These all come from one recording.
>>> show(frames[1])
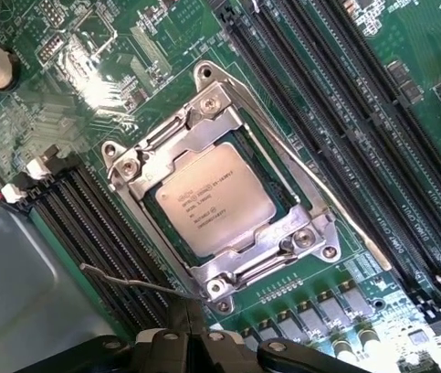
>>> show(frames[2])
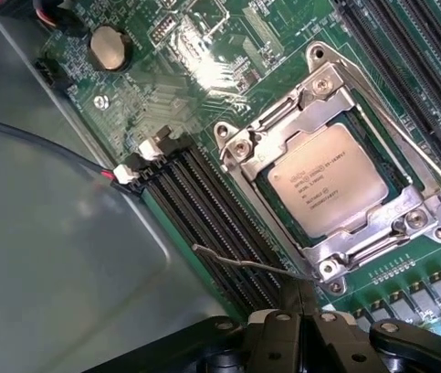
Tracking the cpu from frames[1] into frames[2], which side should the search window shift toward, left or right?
right
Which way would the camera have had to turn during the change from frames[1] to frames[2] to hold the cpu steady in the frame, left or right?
right
